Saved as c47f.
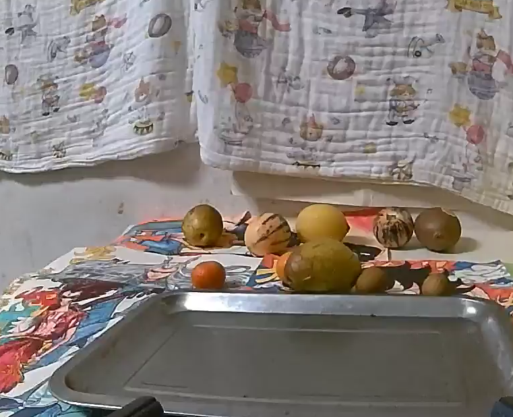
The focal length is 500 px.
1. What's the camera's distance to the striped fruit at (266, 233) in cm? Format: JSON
{"result_cm": 56.8}
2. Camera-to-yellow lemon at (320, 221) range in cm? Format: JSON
{"result_cm": 59.2}
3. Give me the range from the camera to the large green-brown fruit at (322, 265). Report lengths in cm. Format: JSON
{"result_cm": 43.1}
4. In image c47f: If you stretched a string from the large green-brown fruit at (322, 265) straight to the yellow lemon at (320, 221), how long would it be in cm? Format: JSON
{"result_cm": 16.6}
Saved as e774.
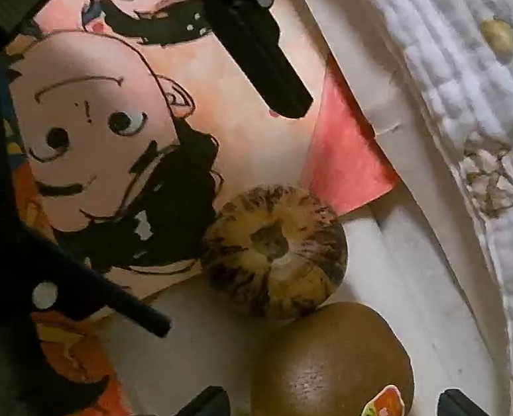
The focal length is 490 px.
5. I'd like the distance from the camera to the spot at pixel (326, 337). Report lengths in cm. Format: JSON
{"result_cm": 16.2}
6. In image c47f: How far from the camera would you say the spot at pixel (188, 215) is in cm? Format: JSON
{"result_cm": 64.1}
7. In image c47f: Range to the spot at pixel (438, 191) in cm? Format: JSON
{"result_cm": 63.9}
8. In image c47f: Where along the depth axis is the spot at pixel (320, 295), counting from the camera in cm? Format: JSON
{"result_cm": 42.2}
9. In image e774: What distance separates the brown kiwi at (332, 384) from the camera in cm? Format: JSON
{"result_cm": 15.2}
